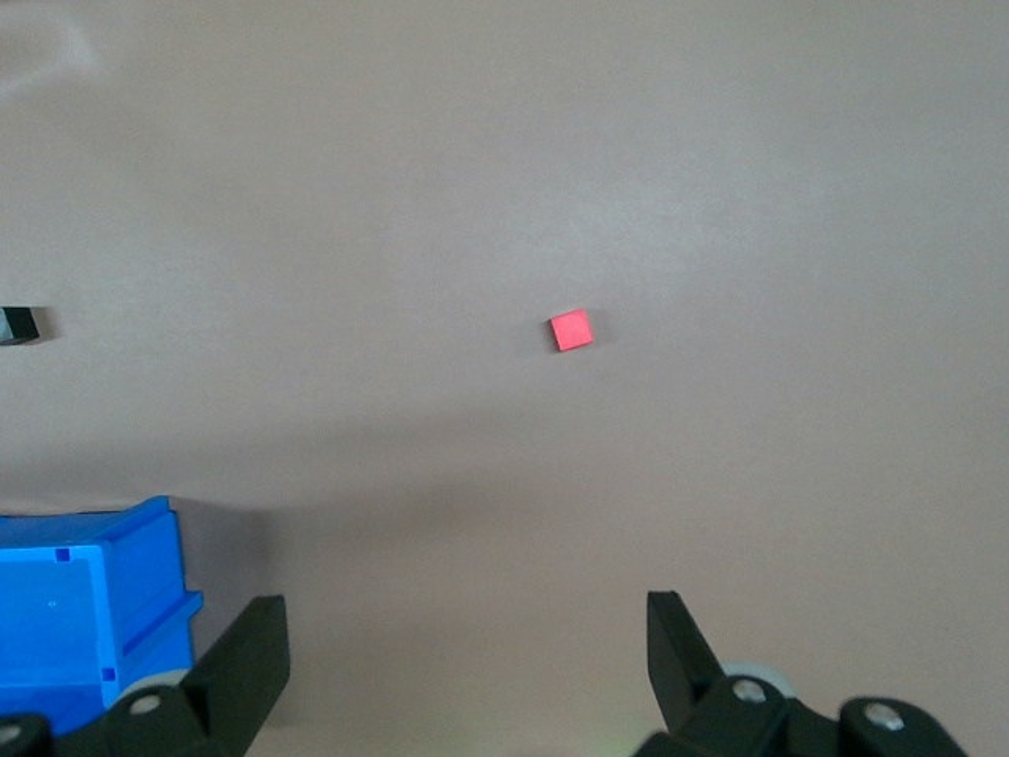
Reading the objects left to right like words in a sentence, does the black cube seen at column 19, row 325 come after or before the red cube seen at column 569, row 330?
A. after
B. before
B.
Scanning the image column by column from right to left, which do you reach first, the red cube seen at column 569, row 330 or the black cube seen at column 19, row 325?
A. the black cube
B. the red cube
B.
